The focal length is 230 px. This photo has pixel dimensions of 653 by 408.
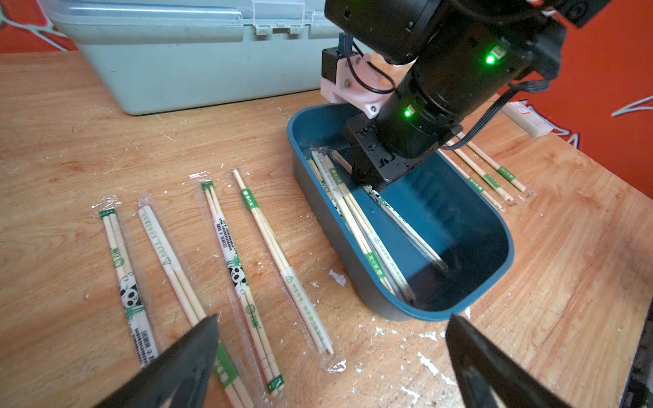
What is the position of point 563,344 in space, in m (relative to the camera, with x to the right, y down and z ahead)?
(0.243, 0.144, 0.237)

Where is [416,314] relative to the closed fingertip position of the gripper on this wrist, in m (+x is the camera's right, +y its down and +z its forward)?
(0.059, 0.025, 0.062)

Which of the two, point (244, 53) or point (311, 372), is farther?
point (244, 53)

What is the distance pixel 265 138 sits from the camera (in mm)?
322

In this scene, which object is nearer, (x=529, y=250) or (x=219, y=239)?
(x=219, y=239)

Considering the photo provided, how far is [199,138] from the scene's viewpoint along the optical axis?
0.973ft

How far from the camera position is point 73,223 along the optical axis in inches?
8.18

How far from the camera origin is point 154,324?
0.584ft

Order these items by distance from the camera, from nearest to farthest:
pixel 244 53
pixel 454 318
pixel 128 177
pixel 454 318 → pixel 128 177 → pixel 244 53

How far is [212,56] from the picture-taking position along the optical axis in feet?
0.92

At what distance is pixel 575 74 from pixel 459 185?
0.55 metres

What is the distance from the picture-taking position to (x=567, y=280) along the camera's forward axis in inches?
11.28

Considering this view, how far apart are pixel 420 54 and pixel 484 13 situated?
0.04 meters

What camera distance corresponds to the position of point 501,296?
0.836ft

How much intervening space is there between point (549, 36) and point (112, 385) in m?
0.34

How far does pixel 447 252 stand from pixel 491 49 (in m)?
0.20

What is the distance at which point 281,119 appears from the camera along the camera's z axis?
0.35 meters

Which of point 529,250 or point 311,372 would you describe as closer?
point 311,372

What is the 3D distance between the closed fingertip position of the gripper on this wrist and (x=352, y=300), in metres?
0.13

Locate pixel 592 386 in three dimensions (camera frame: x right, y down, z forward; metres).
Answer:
(0.252, 0.170, 0.219)

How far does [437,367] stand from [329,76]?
28.3cm

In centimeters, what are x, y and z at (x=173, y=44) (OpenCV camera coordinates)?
(-17.3, -15.8, 25.1)

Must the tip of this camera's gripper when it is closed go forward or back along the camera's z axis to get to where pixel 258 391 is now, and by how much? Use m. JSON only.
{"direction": "forward", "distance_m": 0.072}

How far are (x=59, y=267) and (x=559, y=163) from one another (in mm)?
733

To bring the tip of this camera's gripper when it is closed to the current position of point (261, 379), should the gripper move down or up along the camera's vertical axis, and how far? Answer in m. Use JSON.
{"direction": "down", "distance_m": 0.078}

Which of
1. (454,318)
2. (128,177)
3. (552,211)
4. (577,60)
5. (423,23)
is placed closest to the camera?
(454,318)

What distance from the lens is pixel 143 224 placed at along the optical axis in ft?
0.72
